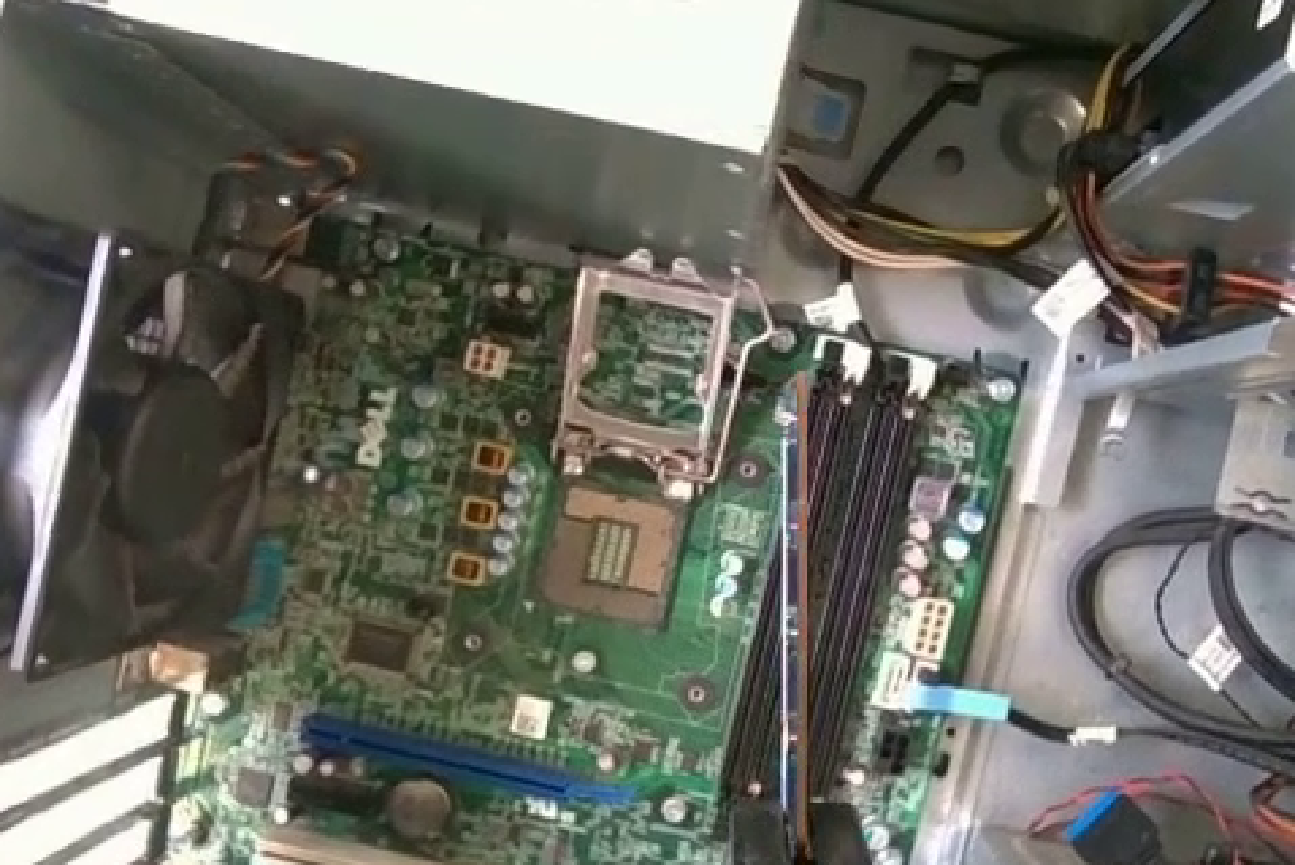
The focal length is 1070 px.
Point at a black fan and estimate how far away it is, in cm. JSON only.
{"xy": [109, 383], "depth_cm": 21.6}
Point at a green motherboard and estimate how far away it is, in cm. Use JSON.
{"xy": [470, 600], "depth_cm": 35.0}
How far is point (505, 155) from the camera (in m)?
0.252
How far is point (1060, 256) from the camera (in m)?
0.343
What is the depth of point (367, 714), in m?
0.353
